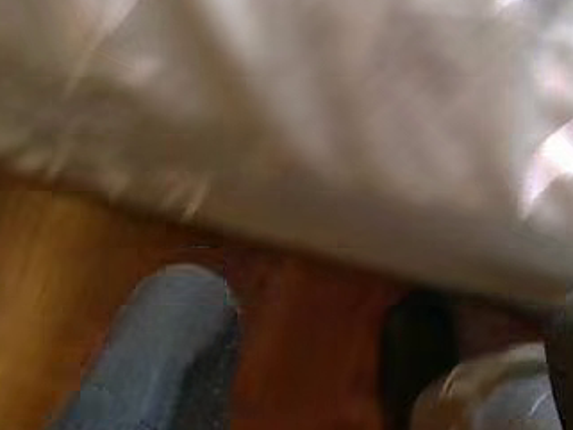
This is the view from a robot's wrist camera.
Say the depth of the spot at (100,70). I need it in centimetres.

Approximately 25.2 centimetres.

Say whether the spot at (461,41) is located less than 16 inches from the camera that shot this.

Yes.

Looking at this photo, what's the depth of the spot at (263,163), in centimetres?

Approximately 24.8 centimetres.

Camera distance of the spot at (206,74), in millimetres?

Approximately 242 millimetres.

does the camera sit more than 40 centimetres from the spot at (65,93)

No.

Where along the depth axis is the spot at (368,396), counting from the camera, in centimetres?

Approximately 70.5 centimetres.

